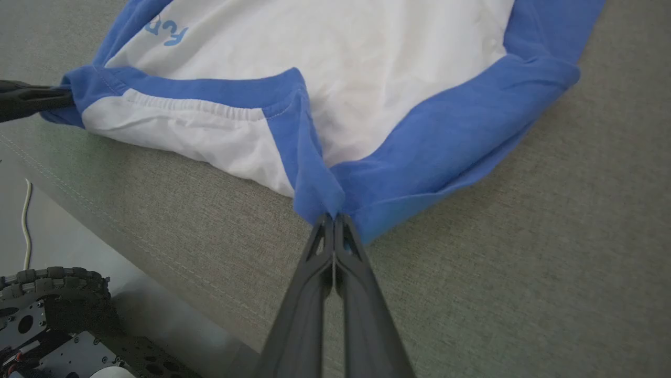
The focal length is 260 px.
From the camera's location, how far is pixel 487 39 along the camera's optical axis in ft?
0.507

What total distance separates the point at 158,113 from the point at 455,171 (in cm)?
18.6

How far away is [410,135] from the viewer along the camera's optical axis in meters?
0.144

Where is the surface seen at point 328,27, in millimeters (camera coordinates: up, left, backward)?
(120, 4, -191)

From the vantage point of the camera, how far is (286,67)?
18.5 cm

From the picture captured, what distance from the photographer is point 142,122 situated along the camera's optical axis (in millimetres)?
168

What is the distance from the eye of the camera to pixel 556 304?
0.439 feet

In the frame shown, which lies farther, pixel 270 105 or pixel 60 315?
pixel 60 315

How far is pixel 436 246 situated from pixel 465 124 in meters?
0.071

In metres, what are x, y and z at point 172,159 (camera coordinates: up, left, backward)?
(0.022, 0.121, -0.192)

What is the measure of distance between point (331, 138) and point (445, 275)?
0.107 m

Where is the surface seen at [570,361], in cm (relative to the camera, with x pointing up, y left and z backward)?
(-9.0, -12.2, -12.6)

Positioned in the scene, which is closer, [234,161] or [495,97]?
[495,97]

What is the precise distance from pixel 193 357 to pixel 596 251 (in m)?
0.542

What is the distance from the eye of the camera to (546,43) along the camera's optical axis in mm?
156

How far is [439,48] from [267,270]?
0.181m

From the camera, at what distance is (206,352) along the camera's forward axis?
43.3 cm

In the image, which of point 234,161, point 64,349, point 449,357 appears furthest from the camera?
point 64,349

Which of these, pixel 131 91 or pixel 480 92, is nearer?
pixel 480 92

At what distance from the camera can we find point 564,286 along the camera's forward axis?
0.444 ft

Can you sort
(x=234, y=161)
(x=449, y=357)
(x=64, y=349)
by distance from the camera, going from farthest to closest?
(x=64, y=349) → (x=234, y=161) → (x=449, y=357)

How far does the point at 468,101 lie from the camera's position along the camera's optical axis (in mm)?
143

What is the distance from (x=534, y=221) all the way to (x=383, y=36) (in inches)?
6.03
